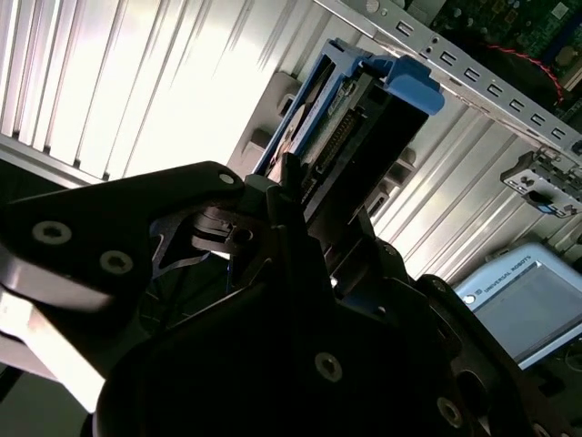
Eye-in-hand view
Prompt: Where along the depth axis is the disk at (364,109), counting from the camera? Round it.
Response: Close to 5 inches.

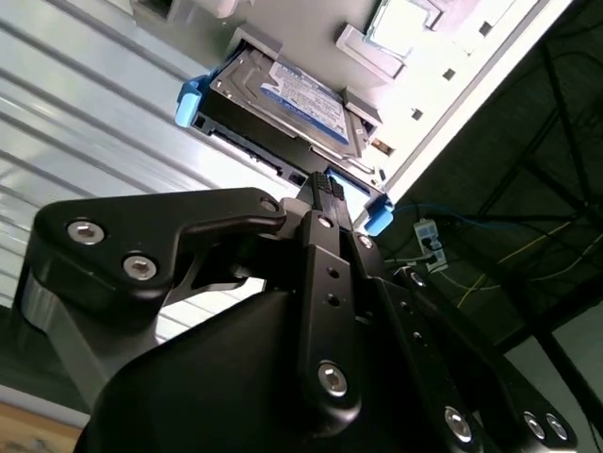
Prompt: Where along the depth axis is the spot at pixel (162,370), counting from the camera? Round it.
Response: Close to 2 inches.

